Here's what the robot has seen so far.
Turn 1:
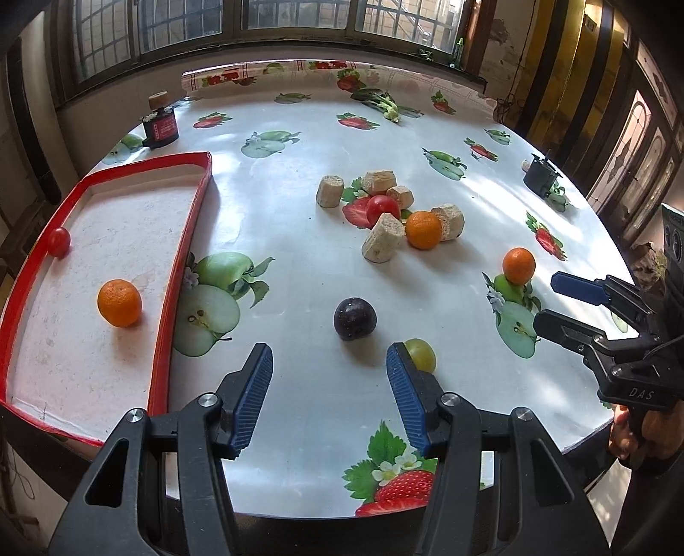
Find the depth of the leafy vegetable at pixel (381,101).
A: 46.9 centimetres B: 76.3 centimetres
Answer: A
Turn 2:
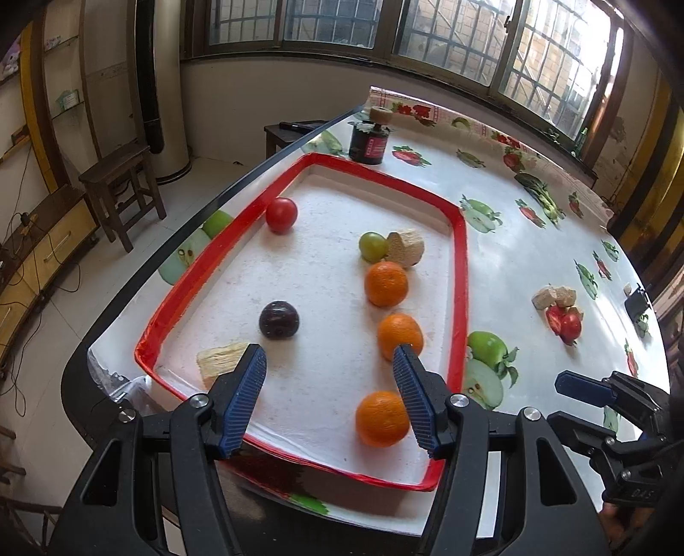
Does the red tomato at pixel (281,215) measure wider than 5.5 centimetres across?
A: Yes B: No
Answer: B
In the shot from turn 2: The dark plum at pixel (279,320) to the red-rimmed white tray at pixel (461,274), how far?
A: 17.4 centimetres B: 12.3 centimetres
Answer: A
